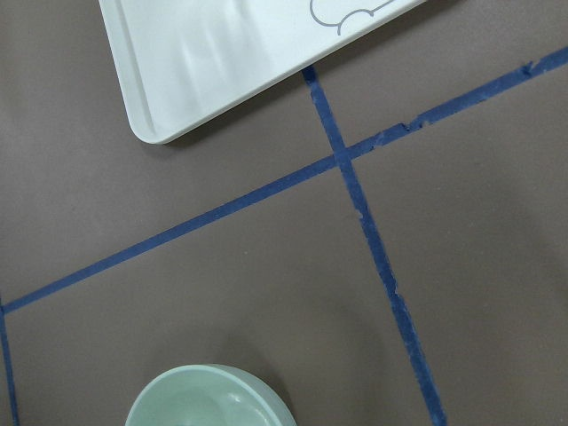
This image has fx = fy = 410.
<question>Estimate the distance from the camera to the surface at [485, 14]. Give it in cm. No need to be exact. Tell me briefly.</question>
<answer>Depth: 27cm.</answer>
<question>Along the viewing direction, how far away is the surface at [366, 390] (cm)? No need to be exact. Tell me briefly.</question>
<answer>About 28cm.</answer>
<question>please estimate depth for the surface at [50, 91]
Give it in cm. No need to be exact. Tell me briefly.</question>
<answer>Roughly 44cm from the viewpoint.</answer>
